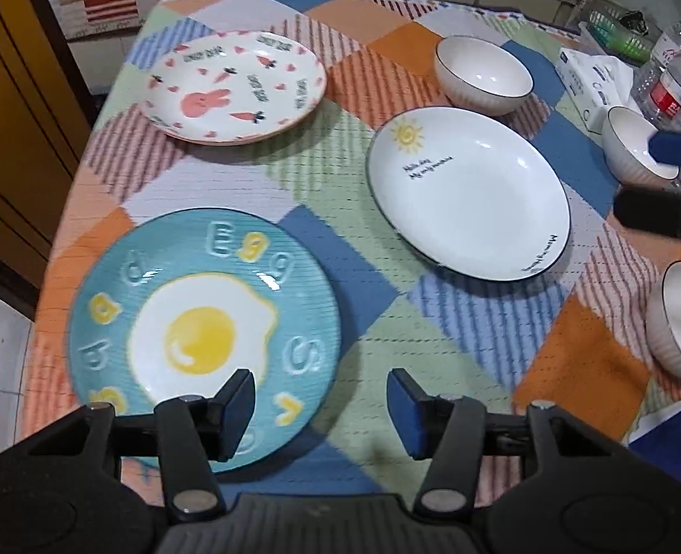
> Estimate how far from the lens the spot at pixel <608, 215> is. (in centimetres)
about 41.5 cm
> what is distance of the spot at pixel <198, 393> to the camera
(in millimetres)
about 280 mm
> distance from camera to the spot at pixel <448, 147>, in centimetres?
about 40.6 cm
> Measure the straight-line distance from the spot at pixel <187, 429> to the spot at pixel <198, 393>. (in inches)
about 8.4 in
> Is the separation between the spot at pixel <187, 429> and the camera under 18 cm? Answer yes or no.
yes
